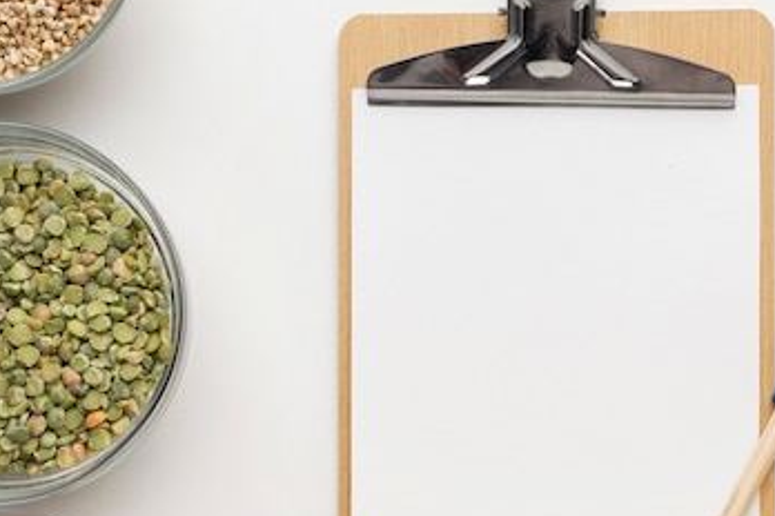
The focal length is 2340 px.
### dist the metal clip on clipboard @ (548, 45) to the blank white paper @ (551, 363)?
Just about 11.5 cm.

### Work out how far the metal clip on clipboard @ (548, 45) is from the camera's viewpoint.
84.5 cm or so.

